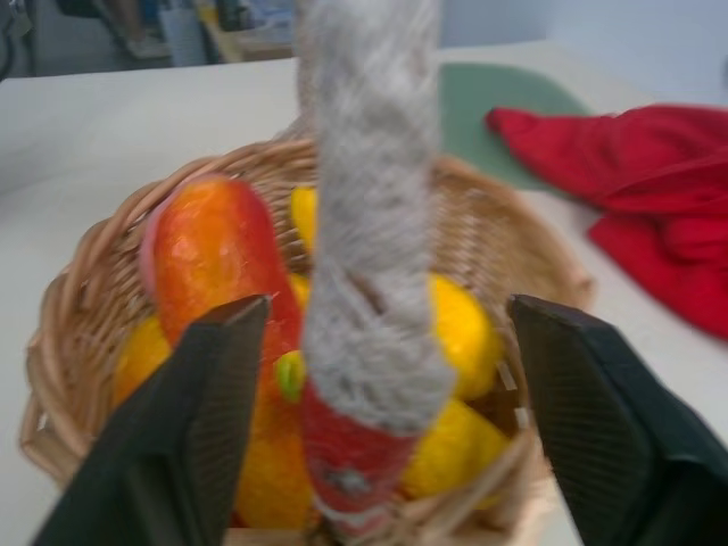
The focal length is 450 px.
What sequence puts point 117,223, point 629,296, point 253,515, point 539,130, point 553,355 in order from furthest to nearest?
point 539,130 > point 629,296 > point 117,223 > point 253,515 > point 553,355

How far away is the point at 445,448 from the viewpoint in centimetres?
15.1

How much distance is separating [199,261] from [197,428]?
10.1cm

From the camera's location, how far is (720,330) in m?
0.288

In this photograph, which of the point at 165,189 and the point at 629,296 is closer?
the point at 165,189

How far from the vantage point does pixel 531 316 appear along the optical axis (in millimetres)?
91

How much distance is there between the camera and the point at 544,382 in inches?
3.36

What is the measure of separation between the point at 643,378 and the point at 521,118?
0.448 m

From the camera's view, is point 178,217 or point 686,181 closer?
point 178,217

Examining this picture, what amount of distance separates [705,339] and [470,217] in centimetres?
18.9

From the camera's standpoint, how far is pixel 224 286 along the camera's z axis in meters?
0.153

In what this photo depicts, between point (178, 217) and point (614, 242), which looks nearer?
point (178, 217)

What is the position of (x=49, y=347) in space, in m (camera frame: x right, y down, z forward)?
(-0.105, 0.025, 0.151)

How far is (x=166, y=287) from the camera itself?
0.506ft

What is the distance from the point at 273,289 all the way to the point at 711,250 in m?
0.325

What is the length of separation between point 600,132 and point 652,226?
0.451ft

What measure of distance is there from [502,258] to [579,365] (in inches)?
6.77

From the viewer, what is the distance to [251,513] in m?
0.131

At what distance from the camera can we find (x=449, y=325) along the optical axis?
0.651 ft

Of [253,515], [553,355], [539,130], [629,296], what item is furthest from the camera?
[539,130]

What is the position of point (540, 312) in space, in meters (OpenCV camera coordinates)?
(0.036, 0.008, 0.088)

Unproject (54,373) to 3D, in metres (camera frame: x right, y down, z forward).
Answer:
(-0.099, 0.033, 0.145)

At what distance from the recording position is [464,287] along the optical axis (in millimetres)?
257
